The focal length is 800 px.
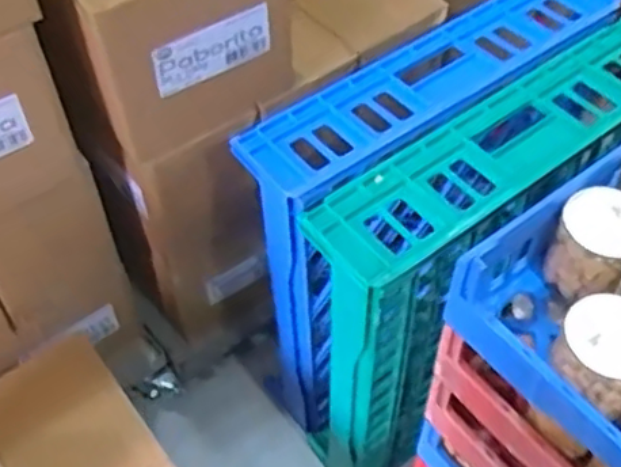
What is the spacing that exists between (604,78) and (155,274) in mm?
799

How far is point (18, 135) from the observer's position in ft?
3.405

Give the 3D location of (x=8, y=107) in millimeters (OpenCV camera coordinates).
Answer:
(-378, -157, 998)

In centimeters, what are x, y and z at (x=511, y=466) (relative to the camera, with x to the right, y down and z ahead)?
(28.3, 32.7, 115.1)

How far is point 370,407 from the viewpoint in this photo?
4.107ft

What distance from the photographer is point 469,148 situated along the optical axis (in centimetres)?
112.2

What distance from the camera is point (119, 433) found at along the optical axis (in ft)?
4.021

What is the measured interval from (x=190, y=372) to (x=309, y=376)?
11.76 inches

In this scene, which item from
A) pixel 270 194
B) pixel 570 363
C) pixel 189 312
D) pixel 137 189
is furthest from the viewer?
pixel 189 312

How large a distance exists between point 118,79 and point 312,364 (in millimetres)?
618

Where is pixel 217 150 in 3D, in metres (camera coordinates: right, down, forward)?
(-0.144, -0.130, 1.243)

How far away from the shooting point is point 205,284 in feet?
4.800

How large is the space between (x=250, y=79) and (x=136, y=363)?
0.671m

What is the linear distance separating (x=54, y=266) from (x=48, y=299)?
2.59 inches

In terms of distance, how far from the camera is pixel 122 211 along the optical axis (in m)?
1.273

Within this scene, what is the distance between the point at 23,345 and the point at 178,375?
1.278 feet

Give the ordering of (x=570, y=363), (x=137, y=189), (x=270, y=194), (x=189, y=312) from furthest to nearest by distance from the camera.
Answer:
(x=189, y=312), (x=137, y=189), (x=270, y=194), (x=570, y=363)

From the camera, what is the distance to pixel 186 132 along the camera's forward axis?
1.193 meters

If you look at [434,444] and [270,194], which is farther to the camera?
[434,444]

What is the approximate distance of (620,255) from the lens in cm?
90.8

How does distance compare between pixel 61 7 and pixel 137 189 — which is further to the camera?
pixel 137 189

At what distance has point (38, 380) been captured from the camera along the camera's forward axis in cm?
126.5

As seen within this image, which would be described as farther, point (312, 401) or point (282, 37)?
point (312, 401)
